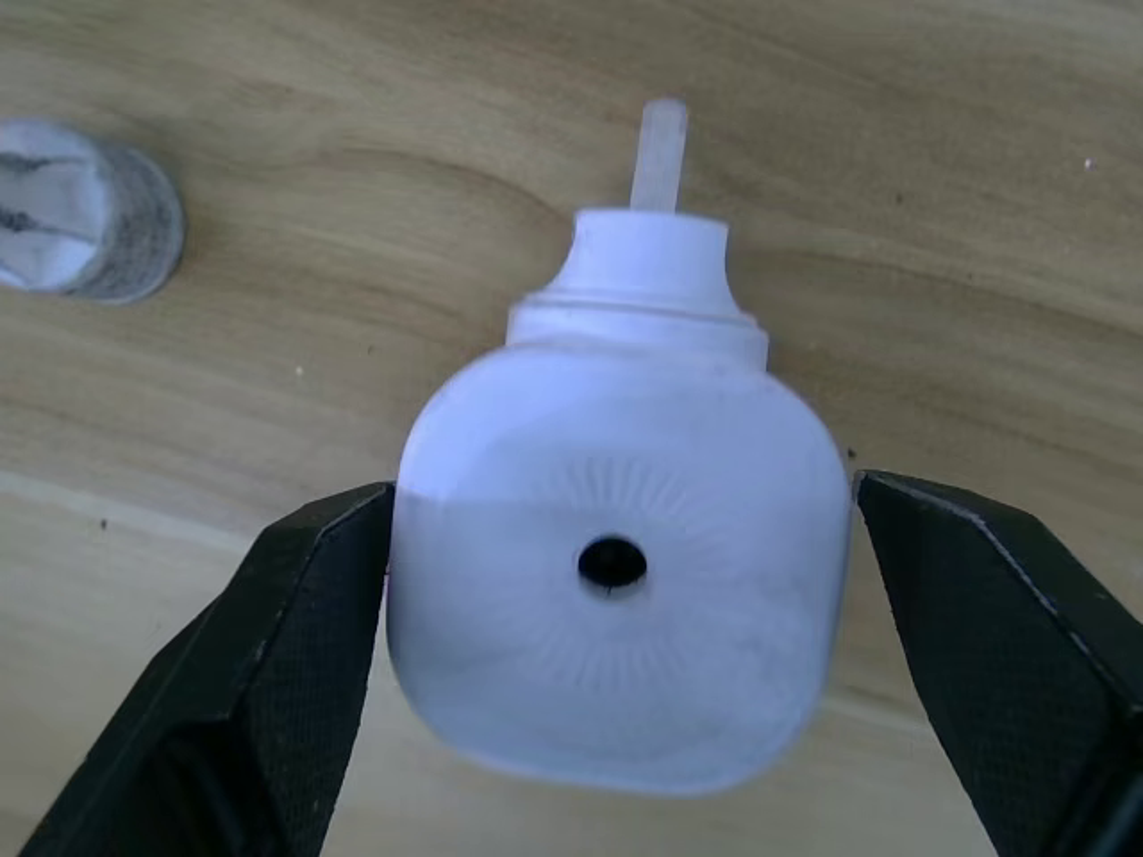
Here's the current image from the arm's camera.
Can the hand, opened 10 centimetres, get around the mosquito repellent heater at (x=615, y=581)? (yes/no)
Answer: Yes.
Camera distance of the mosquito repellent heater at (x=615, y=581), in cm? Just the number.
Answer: 8.8
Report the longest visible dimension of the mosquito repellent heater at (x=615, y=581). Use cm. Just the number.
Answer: 9.6
